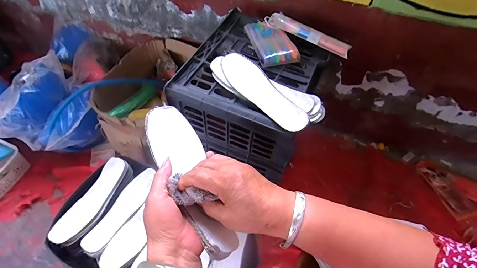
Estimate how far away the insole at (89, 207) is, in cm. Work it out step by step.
Endpoints: (126, 162), (56, 244)
Actual size: about 27.6 cm
Apparent size = sqrt((126 - 56)^2 + (244 - 162)^2) = 108 px
Focal length: about 250 px
Distance from the camera = focal length * actual size / apparent size = 250 * 27.6 / 108 = 63.9 cm
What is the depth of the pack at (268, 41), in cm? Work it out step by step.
Endpoints: (258, 21), (281, 64)
Actual size: about 11.4 cm
Apparent size = sqrt((281 - 258)^2 + (64 - 21)^2) = 49 px
Distance from the camera = focal length * actual size / apparent size = 250 * 11.4 / 49 = 58.2 cm
